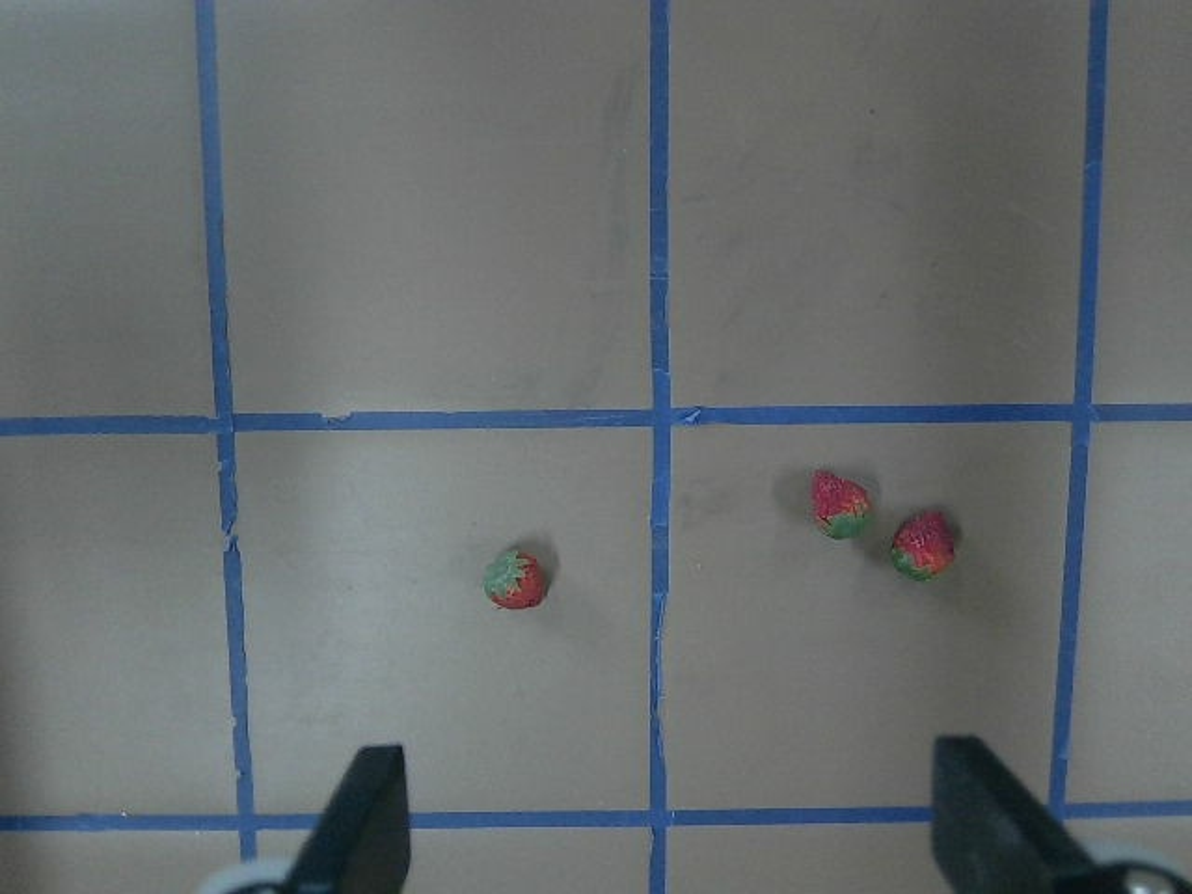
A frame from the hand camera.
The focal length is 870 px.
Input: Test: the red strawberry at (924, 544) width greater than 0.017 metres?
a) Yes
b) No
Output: a) Yes
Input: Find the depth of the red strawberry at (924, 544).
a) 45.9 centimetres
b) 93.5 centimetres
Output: a) 45.9 centimetres
